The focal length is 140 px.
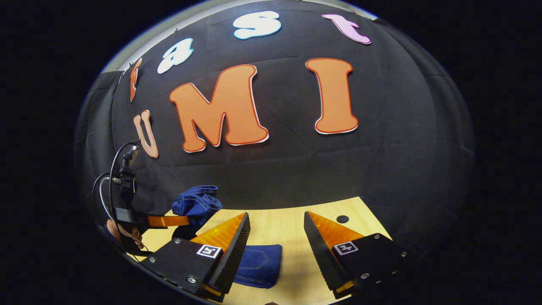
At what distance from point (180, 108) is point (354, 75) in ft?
2.111

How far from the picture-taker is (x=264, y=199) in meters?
0.576

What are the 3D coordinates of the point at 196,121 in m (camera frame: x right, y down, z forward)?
(-0.276, -0.144, 0.428)

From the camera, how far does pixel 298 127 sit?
413 mm

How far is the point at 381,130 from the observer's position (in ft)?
1.237

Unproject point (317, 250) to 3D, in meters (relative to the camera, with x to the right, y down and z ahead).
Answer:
(0.040, 0.091, 0.082)

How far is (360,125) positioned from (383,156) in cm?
21.0

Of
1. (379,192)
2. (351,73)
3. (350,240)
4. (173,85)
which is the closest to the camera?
(350,240)

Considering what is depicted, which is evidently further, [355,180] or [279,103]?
[355,180]

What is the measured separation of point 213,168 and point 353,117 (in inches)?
22.50

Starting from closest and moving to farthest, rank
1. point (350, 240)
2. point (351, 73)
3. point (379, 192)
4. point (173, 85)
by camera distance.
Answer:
point (350, 240) → point (351, 73) → point (173, 85) → point (379, 192)

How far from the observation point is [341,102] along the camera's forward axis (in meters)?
0.355

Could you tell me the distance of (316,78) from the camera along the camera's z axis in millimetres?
335

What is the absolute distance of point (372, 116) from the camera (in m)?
0.360

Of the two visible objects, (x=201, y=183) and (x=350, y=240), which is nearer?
(x=350, y=240)

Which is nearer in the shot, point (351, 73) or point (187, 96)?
point (351, 73)

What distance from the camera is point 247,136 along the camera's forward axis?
440 mm

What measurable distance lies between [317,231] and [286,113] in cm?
37.4

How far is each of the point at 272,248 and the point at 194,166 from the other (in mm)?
490

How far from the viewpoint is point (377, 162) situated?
1.438 ft

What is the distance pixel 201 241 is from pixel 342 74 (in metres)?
0.527

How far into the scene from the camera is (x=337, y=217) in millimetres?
457

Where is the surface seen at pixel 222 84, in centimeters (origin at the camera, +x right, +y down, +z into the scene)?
(-16.1, -26.9, 36.4)
